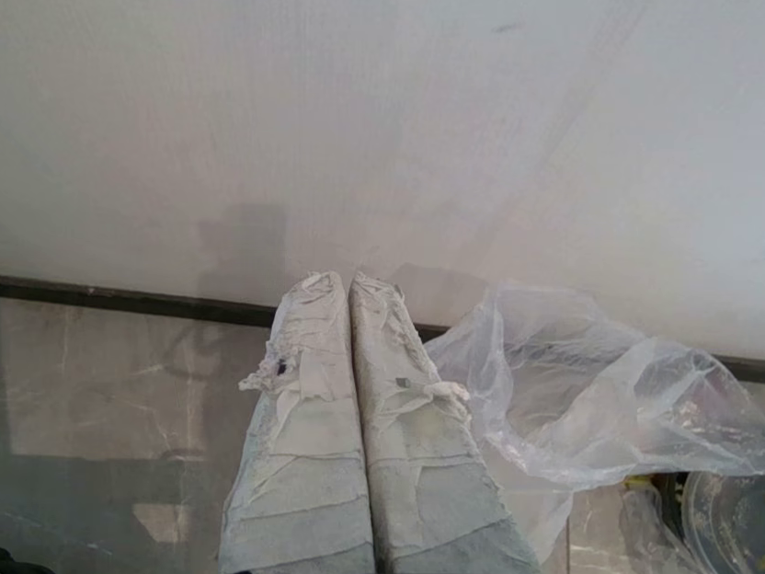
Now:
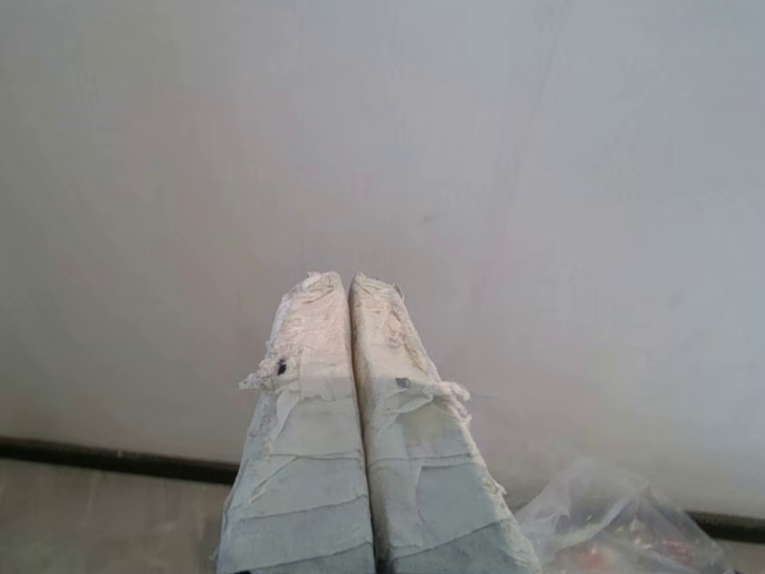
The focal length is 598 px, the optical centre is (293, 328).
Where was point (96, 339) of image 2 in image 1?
[30, 176]
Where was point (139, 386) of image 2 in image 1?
[99, 227]
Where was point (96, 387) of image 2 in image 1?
[46, 226]
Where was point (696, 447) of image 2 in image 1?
out of view
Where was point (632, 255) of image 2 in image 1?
out of view
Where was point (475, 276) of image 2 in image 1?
[558, 110]
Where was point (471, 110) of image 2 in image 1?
out of view
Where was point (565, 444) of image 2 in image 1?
[617, 297]
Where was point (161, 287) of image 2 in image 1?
[101, 115]
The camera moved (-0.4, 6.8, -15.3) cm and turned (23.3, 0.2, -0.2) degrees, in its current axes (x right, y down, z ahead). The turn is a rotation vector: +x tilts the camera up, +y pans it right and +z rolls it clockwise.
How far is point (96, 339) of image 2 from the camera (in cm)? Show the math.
Match in image 1: (30, 176)
Lens distortion: small
Corrected for the turn = (30, 176) rotated by (-23.3, -0.2, 0.2) degrees = (33, 422)
Shift in y = 422 − 339 = 83 px
Pixels from centre = 422 − 328 = 94 px
Depth = (focal length × move down − pixels from centre × move ahead) ÷ shift = (598 × 6.8 − 94 × (-15.3)) ÷ 83 = (4066.4 − (-1438.2)) ÷ 83 = 5504.6 ÷ 83 = 66.3 cm
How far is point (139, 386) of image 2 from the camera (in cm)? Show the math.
Match in image 1: (99, 227)
Lens distortion: small
Corrected for the turn = (99, 227) rotated by (-23.3, -0.2, 0.2) degrees = (94, 473)
Shift in y = 473 − 386 = 87 px
Pixels from centre = 473 − 328 = 145 px
Depth = (focal length × move down − pixels from centre × move ahead) ÷ shift = (598 × 6.8 − 145 × (-15.3)) ÷ 87 = (4066.4 − (-2218.5)) ÷ 87 = 6284.9 ÷ 87 = 72.2 cm
